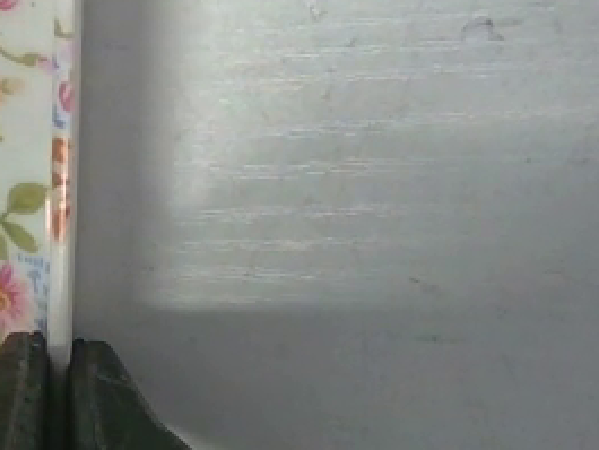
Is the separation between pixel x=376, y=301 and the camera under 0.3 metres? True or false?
true
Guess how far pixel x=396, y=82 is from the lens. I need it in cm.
12.3 centimetres
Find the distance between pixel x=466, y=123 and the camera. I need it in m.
0.123 metres
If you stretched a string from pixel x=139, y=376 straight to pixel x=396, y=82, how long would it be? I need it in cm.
5.8 centimetres
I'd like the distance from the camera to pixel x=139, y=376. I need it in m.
0.146 metres
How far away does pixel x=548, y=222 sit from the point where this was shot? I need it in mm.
124 millimetres
